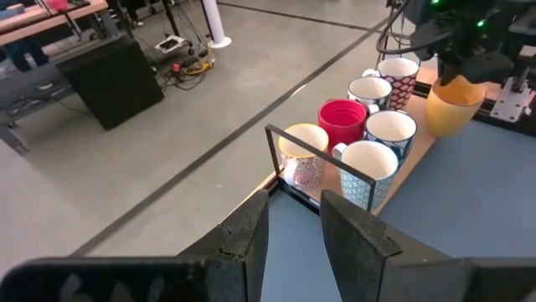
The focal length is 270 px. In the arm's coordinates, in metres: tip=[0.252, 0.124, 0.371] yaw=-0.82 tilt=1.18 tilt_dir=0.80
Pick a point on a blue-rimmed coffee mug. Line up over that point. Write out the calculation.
Blue-rimmed coffee mug: at (389, 125)
Spot straight below the gripper: below the image
Gap right in the image ≈ 0.168 m
Gap up in the image ≈ 0.310 m
Image right, in the arm's axes = (cos(yaw), sin(yaw)) = (cos(-0.82), sin(-0.82)) = (0.682, -0.731)
Image up, in the arm's axes = (-sin(yaw), cos(yaw)) = (0.731, 0.682)
Move = gap right · image right + gap up · image up = 0.168 · (0.682, -0.731) + 0.310 · (0.731, 0.682) = (0.341, 0.089) m
New position = tip + move = (0.252, 0.124) + (0.341, 0.089) = (0.593, 0.213) m
Length of the move = √(0.341² + 0.089²) = 0.352 m
Lined up before moving (within 0.02 m)? 0.352 ≥ 0.02, so no
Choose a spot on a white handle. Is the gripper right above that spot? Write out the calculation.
White handle: at (289, 171)
Spot straight below the gripper: below the image
Gap right in the image ≈ -0.010 m
Gap up in the image ≈ 0.241 m
Image right, in the arm's axes = (cos(yaw), sin(yaw)) = (cos(-0.82), sin(-0.82)) = (0.682, -0.731)
Image up, in the arm's axes = (-sin(yaw), cos(yaw)) = (0.731, 0.682)
Move = gap right · image right + gap up · image up = -0.010 · (0.682, -0.731) + 0.241 · (0.731, 0.682) = (0.169, 0.172) m
New position = tip + move = (0.252, 0.124) + (0.169, 0.172) = (0.421, 0.296) m
Length of the move = √(0.169² + 0.172²) = 0.241 m
Lined up (within 0.02 m)? 0.241 ≥ 0.02, so no
